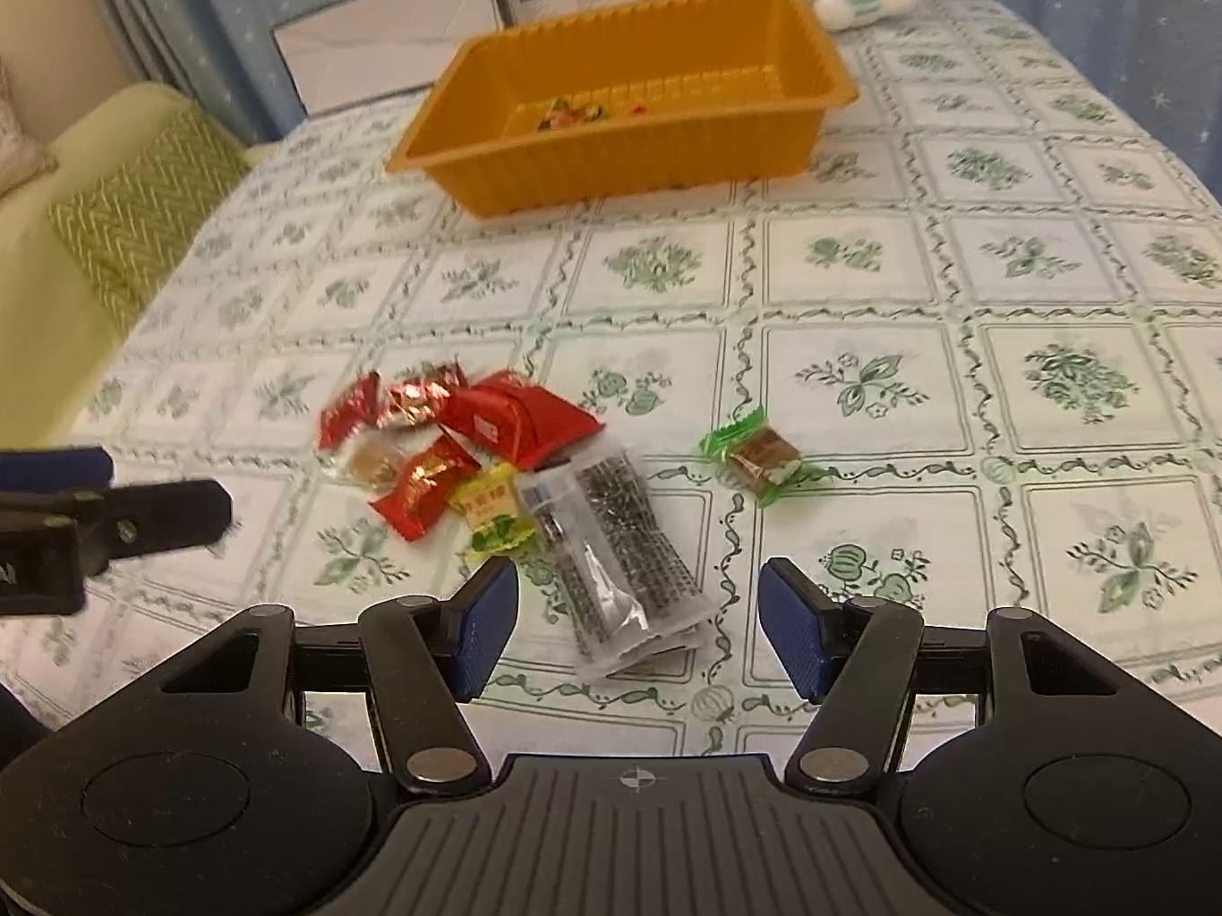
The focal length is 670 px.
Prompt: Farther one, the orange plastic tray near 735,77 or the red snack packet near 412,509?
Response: The orange plastic tray

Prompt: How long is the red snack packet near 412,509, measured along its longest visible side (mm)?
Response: 44 millimeters

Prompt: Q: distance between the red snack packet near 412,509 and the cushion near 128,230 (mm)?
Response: 1187 millimeters

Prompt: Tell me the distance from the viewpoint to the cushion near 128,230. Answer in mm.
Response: 965 millimeters

